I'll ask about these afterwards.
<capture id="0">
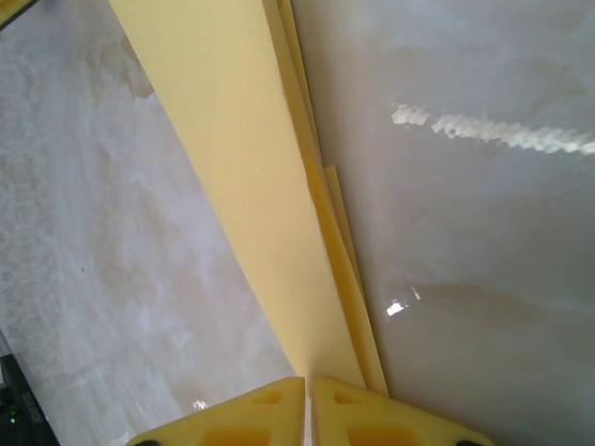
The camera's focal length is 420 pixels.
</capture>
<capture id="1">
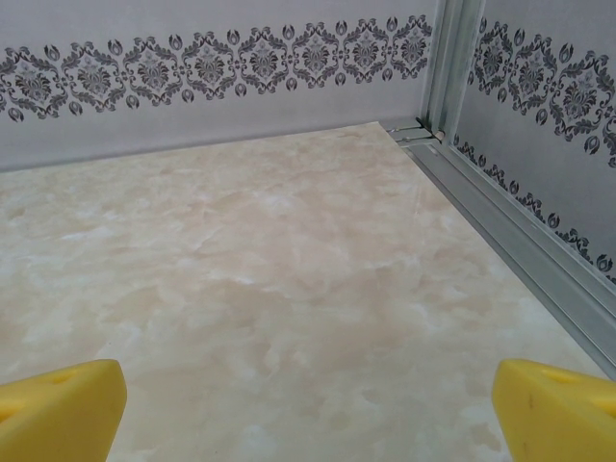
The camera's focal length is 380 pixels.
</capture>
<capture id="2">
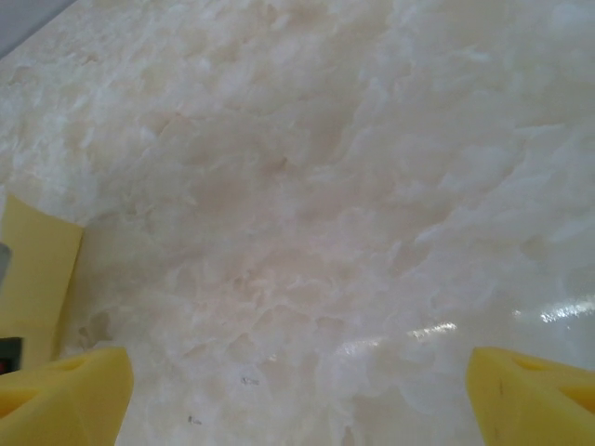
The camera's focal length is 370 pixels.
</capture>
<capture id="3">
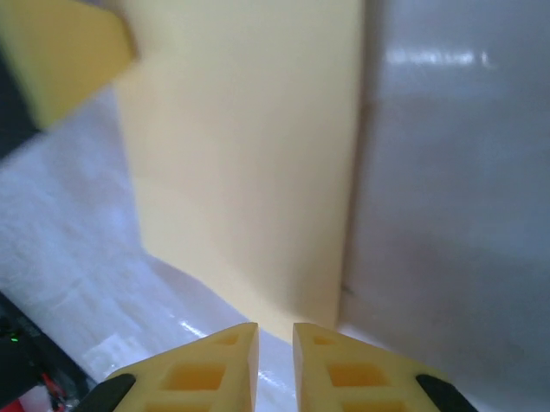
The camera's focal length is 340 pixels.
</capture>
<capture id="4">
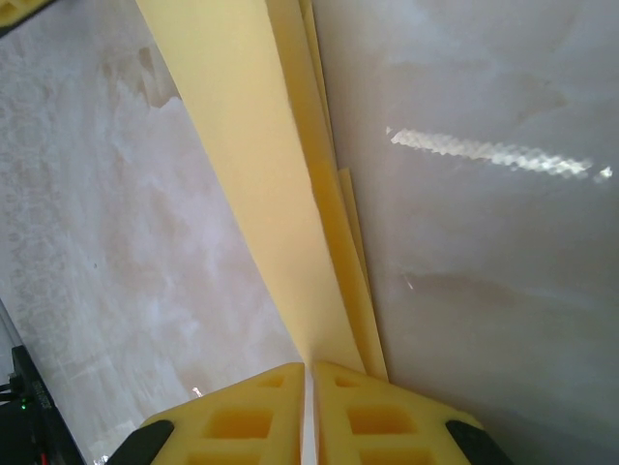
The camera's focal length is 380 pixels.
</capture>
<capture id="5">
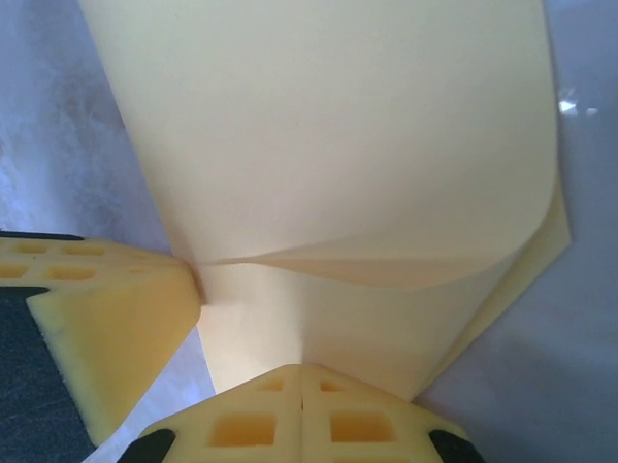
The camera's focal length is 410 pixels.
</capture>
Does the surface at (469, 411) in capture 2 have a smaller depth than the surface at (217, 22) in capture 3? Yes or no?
no
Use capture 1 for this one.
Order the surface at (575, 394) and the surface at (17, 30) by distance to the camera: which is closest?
the surface at (575, 394)
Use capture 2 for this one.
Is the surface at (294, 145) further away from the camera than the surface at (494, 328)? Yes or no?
yes
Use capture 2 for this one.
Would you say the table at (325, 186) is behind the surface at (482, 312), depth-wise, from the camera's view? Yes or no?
yes
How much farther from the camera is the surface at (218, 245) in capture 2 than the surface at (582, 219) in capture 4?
22.3 cm
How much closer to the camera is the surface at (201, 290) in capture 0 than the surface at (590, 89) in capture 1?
15.7 cm
